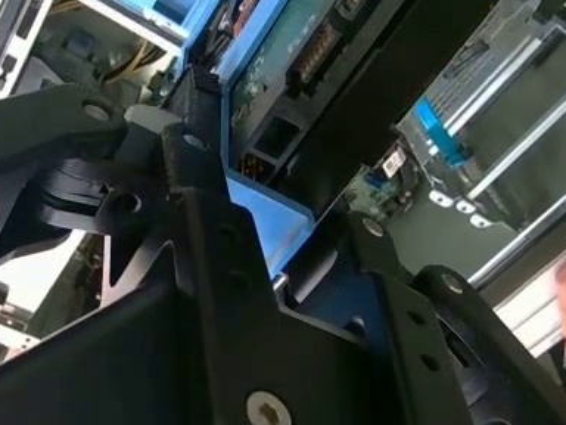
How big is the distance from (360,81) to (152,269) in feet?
0.19

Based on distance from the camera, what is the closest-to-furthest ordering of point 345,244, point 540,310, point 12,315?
point 345,244 < point 12,315 < point 540,310

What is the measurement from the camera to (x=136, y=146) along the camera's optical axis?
112 millimetres

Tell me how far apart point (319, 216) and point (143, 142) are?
0.143ft

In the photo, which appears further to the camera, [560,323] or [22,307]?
[560,323]

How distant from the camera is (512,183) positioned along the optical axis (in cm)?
43.9

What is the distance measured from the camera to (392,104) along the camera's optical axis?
12.2cm

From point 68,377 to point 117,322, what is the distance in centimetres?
1.1

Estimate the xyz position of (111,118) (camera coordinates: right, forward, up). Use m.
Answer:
(-0.032, 0.106, 0.017)

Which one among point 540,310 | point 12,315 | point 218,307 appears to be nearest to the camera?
point 218,307

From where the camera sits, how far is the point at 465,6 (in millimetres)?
111

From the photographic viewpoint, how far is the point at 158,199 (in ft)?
0.36

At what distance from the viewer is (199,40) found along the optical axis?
0.20 m

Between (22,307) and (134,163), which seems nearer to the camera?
(134,163)

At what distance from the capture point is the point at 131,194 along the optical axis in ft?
0.35

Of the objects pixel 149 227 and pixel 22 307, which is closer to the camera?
pixel 149 227

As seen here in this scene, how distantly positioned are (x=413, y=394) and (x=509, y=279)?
13.55 inches

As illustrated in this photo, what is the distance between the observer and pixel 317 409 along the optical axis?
79 millimetres

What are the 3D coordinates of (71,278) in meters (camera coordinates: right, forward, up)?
(-0.173, 0.469, -0.054)

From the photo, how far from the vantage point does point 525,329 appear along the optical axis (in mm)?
699

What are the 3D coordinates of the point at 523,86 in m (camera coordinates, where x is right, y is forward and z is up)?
(0.192, 0.484, 0.102)

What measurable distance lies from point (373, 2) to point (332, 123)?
0.03 metres
